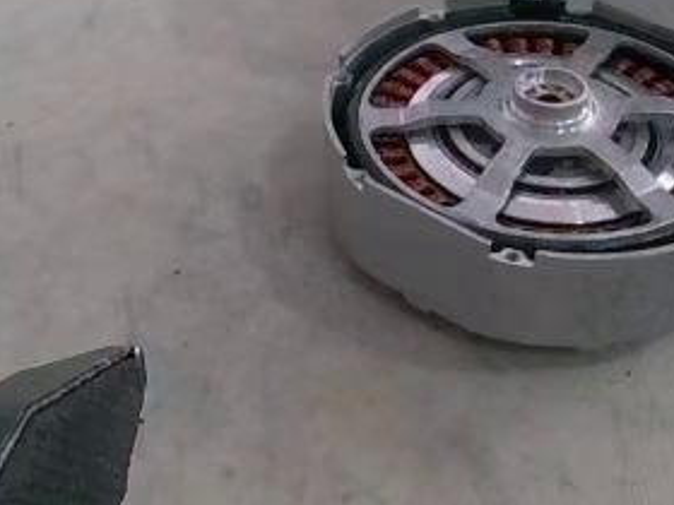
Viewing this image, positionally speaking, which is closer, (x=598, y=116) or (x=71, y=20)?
(x=598, y=116)

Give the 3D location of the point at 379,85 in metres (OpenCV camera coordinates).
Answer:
(0.010, -0.038, 0.214)

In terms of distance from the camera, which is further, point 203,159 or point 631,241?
point 203,159

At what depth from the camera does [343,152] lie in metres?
0.20

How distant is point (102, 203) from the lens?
0.23m

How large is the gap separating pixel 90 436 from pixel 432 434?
10.1 centimetres

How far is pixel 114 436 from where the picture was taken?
9.8 cm

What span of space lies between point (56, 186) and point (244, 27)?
82 millimetres

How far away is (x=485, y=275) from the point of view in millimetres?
178

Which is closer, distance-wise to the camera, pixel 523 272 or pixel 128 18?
pixel 523 272

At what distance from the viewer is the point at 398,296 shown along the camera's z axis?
0.673ft

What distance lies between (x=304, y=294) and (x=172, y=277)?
3.0cm

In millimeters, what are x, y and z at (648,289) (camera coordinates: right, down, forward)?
(60, 7, 177)

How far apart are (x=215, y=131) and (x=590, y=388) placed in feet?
0.39

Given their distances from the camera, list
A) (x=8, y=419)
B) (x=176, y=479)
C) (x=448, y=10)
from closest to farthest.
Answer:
1. (x=8, y=419)
2. (x=176, y=479)
3. (x=448, y=10)

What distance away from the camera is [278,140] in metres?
0.25

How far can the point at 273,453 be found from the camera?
17.8cm

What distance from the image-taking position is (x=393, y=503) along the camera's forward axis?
0.557 feet

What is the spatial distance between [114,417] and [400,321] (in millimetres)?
110

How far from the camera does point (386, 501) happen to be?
17.0cm

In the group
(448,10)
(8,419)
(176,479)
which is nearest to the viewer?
(8,419)

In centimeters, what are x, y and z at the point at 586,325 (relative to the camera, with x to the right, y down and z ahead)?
(4.8, 1.4, 18.0)
